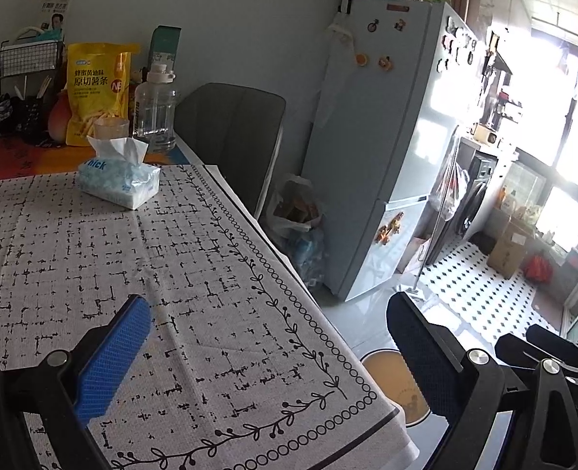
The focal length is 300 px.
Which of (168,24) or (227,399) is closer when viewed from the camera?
(227,399)

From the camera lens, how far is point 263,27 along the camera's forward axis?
99.0cm

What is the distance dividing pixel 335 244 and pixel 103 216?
114.0 cm

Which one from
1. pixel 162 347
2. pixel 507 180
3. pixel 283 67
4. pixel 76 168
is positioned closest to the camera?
pixel 162 347

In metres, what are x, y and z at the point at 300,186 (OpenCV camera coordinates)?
(0.055, -0.231, 1.410)

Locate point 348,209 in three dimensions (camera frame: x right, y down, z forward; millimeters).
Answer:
(268, -115, 1327)

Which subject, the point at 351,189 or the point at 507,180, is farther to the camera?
the point at 507,180

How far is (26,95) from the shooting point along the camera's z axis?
549mm

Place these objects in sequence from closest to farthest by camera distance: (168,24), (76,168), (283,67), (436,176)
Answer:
(76,168) < (168,24) < (283,67) < (436,176)

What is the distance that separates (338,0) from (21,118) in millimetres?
1377

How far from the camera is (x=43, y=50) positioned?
51.5 cm

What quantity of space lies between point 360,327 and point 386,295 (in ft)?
1.07

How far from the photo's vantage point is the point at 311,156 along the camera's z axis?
1.44m

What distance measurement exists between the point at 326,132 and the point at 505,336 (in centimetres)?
129.9

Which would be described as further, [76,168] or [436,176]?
[436,176]

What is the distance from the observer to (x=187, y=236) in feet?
1.45

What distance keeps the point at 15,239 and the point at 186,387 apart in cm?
34.9

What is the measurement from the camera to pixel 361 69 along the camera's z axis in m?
1.09

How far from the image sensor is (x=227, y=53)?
0.99 metres

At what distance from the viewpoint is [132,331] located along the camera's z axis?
0.09 metres

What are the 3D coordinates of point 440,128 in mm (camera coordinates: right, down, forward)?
(689, -458, 1152)

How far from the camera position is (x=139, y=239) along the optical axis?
403mm

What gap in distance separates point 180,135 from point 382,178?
0.81m
